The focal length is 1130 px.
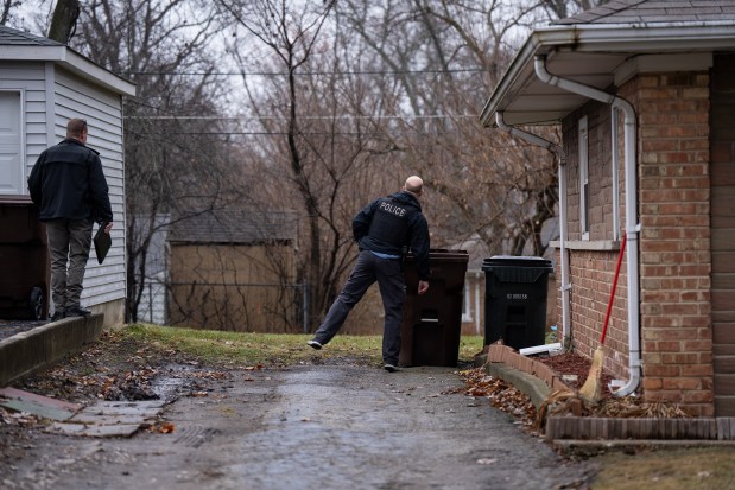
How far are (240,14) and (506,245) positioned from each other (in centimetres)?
827

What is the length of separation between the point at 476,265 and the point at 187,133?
1363cm

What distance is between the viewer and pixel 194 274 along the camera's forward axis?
3438cm

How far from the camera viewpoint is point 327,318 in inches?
490

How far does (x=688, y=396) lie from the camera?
7.82 meters

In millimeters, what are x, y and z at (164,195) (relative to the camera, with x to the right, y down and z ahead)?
(-5279, -1297, 29500)

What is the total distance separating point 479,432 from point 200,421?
80.2 inches

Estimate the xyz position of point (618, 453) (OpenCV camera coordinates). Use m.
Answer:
(1.54, 1.28, 6.95)

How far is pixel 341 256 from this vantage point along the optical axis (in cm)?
3025

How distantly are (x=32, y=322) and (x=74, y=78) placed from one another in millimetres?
4107

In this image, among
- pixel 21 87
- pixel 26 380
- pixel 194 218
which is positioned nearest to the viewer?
pixel 26 380

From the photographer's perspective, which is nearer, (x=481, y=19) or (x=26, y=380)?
(x=26, y=380)

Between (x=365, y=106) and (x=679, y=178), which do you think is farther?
(x=365, y=106)

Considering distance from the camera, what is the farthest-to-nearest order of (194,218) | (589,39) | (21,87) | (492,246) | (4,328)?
(194,218), (492,246), (21,87), (4,328), (589,39)

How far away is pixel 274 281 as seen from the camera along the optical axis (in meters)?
31.8

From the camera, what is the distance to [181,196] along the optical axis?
2978 centimetres

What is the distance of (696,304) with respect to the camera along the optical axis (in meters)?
7.86

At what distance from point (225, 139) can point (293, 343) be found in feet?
54.9

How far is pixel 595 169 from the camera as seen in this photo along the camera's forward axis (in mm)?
10609

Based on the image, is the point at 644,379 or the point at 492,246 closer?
the point at 644,379

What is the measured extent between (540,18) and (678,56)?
78.0 feet

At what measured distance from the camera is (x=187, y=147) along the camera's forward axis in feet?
95.4

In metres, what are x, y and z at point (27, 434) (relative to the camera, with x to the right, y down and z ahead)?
(-2.19, 1.22, 7.30)
